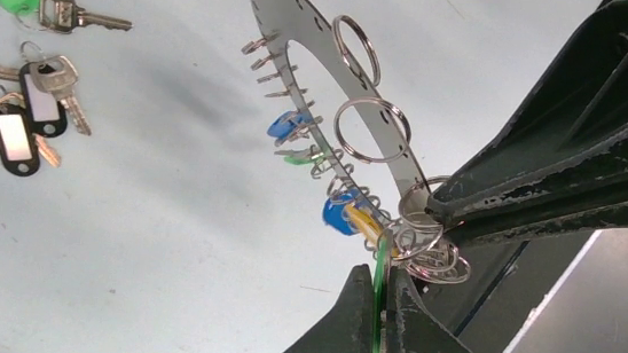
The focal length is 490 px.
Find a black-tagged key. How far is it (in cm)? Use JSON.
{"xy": [9, 119], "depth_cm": 32.0}
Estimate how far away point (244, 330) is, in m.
0.414
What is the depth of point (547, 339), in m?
0.519
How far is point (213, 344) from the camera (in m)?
0.409
